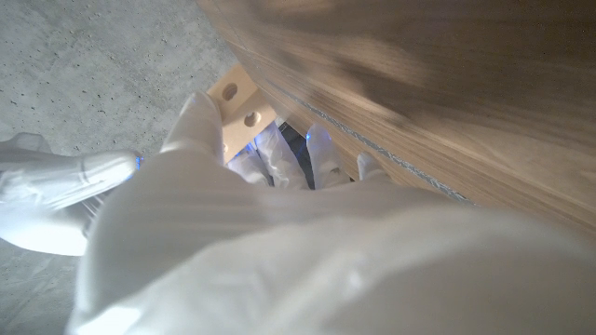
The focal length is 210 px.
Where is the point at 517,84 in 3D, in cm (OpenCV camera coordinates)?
(10.9, -4.0, 10.1)

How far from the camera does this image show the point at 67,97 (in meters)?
0.572

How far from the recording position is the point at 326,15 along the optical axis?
17.9 cm

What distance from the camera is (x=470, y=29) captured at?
0.329ft

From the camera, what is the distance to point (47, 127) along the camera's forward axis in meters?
0.576

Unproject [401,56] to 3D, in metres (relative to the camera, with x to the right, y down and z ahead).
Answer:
(0.076, -0.075, 0.145)

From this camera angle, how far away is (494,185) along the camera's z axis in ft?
0.530

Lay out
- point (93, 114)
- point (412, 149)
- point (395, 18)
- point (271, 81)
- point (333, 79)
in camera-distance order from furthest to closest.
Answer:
1. point (93, 114)
2. point (271, 81)
3. point (333, 79)
4. point (412, 149)
5. point (395, 18)

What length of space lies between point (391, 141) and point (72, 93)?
817 mm

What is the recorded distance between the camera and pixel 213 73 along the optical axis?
2.454 ft

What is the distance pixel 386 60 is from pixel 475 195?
0.458 feet

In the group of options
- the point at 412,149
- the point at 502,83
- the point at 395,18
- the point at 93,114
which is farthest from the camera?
the point at 93,114

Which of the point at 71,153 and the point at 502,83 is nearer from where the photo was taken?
the point at 502,83

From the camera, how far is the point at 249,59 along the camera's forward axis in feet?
1.858

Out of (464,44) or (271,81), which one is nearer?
(464,44)

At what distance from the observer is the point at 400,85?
0.543 ft

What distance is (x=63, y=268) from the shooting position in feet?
2.706

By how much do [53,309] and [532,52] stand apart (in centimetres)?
149.7

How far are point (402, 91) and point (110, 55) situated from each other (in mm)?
769

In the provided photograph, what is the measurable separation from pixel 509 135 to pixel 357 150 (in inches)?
9.80

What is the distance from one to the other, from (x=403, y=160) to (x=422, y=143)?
5.9 cm

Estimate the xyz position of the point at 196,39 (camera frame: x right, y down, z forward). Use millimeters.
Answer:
(-312, -398, 672)
